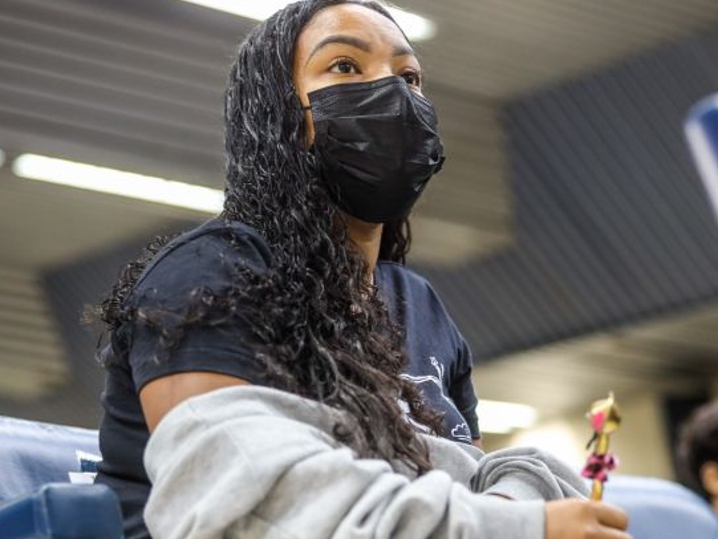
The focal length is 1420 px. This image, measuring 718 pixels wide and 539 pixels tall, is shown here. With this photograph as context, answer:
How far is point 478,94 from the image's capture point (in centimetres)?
1045

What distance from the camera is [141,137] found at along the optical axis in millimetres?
10242

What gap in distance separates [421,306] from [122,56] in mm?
7328

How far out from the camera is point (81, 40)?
8.90 meters

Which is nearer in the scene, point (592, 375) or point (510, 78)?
point (510, 78)

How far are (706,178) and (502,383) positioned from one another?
14.7 metres

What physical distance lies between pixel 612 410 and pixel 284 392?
1.18 ft

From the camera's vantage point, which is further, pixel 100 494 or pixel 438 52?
pixel 438 52

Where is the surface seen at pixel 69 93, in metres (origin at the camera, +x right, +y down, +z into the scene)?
(-1.93, -1.17, 9.52)

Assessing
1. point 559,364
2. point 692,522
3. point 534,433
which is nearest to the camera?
point 692,522

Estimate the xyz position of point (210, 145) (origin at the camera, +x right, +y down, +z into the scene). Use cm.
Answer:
(-109, -91, 1045)

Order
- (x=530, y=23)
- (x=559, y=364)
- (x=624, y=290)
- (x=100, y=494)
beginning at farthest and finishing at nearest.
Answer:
1. (x=559, y=364)
2. (x=624, y=290)
3. (x=530, y=23)
4. (x=100, y=494)

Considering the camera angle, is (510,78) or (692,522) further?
(510,78)

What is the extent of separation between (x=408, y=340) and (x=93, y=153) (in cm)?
865

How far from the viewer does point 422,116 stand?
6.61 ft

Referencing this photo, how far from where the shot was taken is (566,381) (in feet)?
51.4

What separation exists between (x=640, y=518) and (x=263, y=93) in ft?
4.09

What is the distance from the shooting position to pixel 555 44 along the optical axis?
9.70 metres

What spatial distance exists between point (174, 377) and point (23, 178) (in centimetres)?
981

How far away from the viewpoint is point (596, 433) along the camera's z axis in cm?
145

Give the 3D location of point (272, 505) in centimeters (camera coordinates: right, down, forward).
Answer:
(-9, 23, 142)

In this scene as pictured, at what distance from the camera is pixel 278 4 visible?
28.0ft

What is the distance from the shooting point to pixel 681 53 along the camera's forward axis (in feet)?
31.6
